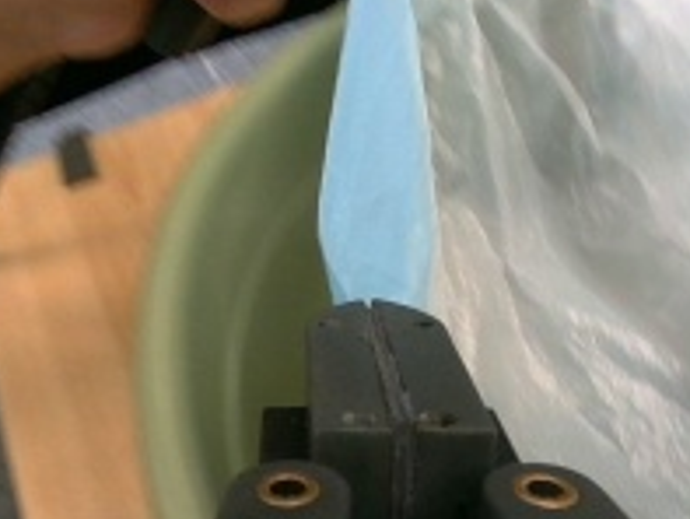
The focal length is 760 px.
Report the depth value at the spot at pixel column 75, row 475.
32.5 centimeters.

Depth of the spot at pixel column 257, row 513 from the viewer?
6.5 centimeters.

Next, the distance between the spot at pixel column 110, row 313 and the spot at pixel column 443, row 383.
32.5 centimeters.

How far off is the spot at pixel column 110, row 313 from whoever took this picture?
38.4 centimeters.

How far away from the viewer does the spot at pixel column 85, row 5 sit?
25.8 centimeters.

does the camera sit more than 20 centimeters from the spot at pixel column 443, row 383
No.

